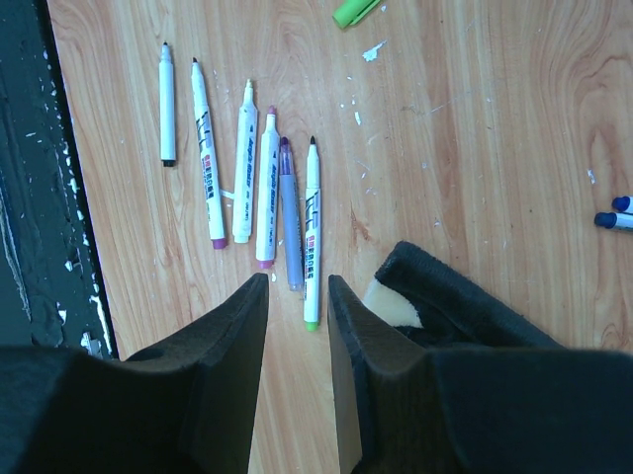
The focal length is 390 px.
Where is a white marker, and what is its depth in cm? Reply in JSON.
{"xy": [247, 123], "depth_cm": 25.8}
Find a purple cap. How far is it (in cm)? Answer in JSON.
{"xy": [219, 242], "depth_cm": 27.2}
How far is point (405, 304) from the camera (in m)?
0.260
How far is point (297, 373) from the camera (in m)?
0.287
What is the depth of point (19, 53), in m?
0.285
